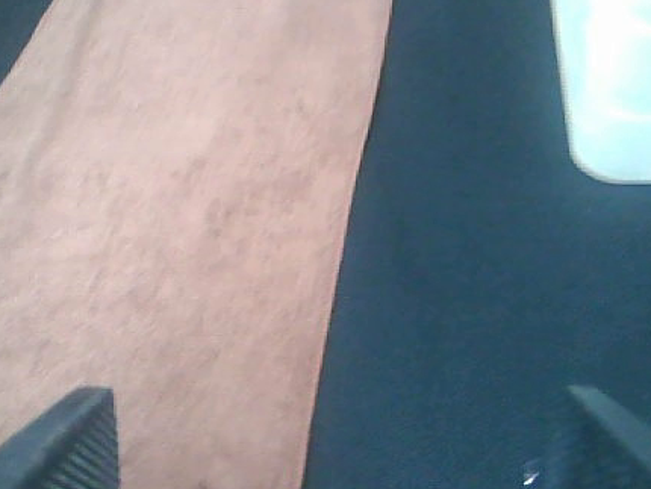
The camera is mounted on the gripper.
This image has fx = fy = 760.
The estimated depth of the spot at pixel (176, 468) from the camera is seventeen inches.
Measured in 3D, the distance from the spot at pixel (295, 341) to the spot at pixel (306, 486) is three inches.
The extra depth of the spot at pixel (185, 64) over the spot at pixel (156, 423) is seven inches.
distance from the spot at pixel (171, 400) to the spot at pixel (527, 274) is roughly nine inches
Looking through the camera, the spot at pixel (295, 341) is about eighteen inches away.
In terms of distance to the camera, between the spot at pixel (527, 274) and the spot at pixel (306, 486) the larger belongs to the spot at pixel (527, 274).
Relative to the camera, the spot at pixel (171, 400) sits at a depth of eighteen inches.
The real-world distance between the spot at pixel (176, 468) and the spot at pixel (185, 64) is approximately fourteen inches.
